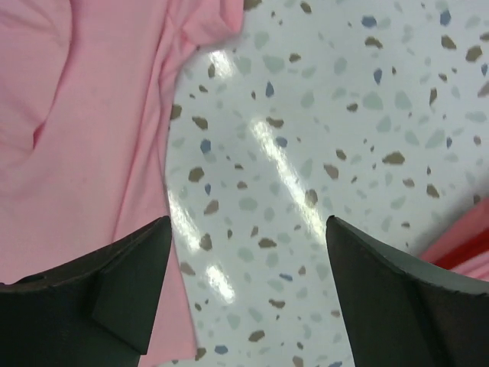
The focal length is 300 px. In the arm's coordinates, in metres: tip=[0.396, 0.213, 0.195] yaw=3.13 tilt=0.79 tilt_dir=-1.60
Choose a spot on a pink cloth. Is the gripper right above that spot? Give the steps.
Pink cloth: at (474, 222)
Spot straight below the gripper: (245, 190)
Gap right in the image ≈ 0.239 m
Gap up in the image ≈ -0.030 m
Image right, in the arm's axes = (cos(yaw), sin(yaw)) = (cos(3.13), sin(3.13)) = (-1.000, 0.012)
Image up, in the arm's axes = (-sin(yaw), cos(yaw)) = (-0.012, -1.000)
Move = gap right × image right + gap up × image up = 0.239 × (-1.000, 0.012) + (-0.030) × (-0.012, -1.000) = (-0.239, 0.033) m
Target = tip + move = (0.396, 0.213) + (-0.239, 0.033) = (0.157, 0.246) m
Length of the move = √((-0.239)² + 0.033²) = 0.241 m
Lined up (within 0.02 m)? 0.241 ≥ 0.02, so no
